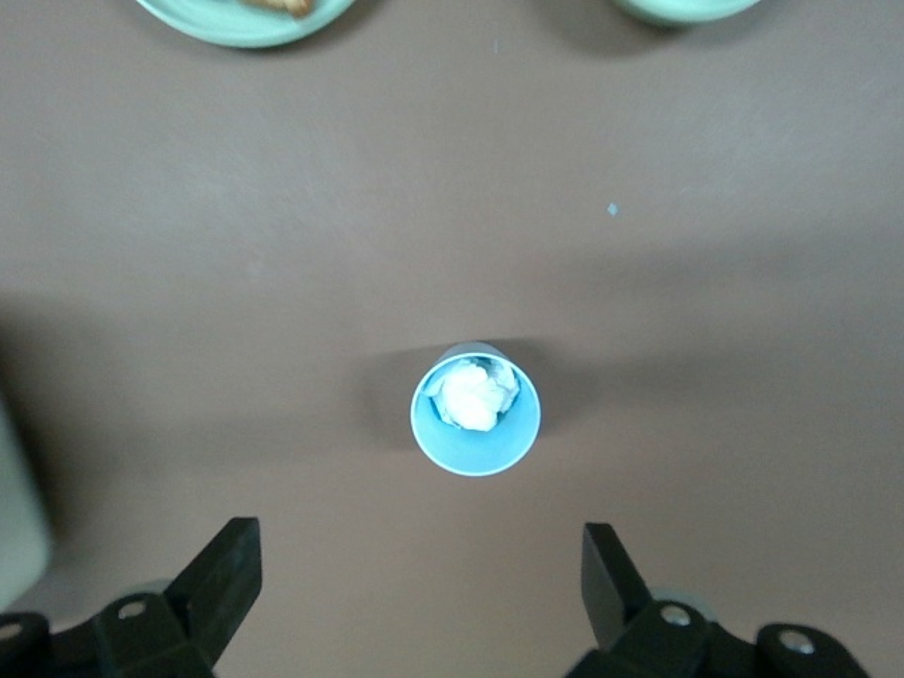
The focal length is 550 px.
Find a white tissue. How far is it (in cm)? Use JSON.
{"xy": [475, 389], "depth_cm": 36.3}
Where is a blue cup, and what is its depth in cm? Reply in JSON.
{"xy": [466, 452], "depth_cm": 35.9}
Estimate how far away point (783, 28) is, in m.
0.357
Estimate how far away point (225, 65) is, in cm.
36.4
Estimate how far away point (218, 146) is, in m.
0.375
